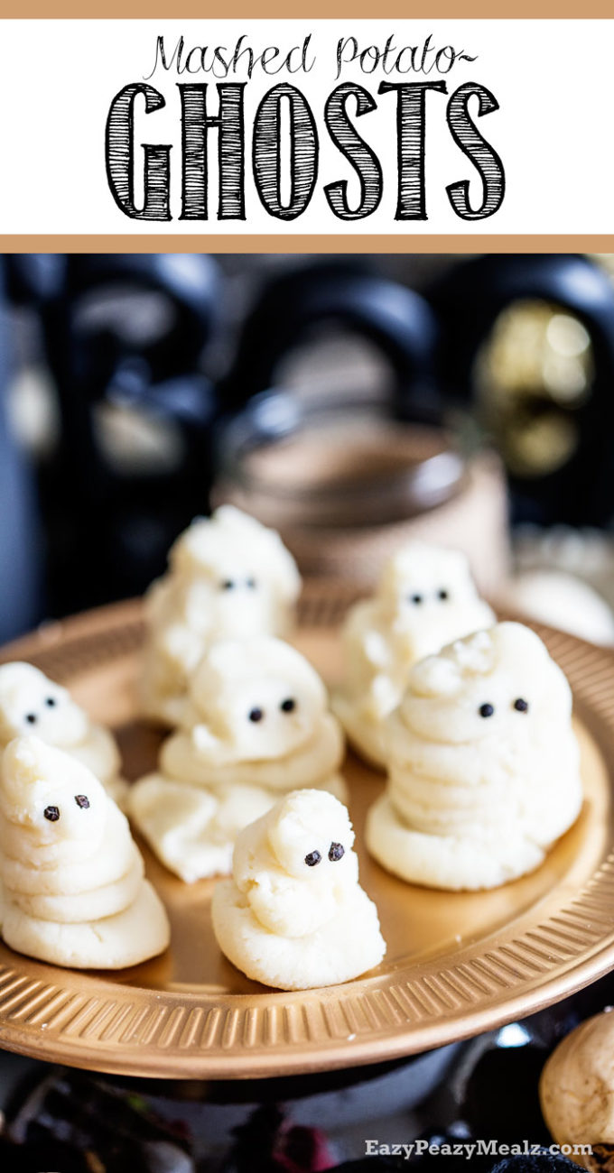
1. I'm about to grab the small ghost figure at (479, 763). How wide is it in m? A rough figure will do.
Roughly 0.05 meters
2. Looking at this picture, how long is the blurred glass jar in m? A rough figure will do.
Roughly 0.11 meters
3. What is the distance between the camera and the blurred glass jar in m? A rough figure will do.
Roughly 0.74 meters
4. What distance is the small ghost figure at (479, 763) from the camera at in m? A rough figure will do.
Roughly 0.52 meters
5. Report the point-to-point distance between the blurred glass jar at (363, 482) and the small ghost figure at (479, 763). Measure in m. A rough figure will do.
Roughly 0.24 meters
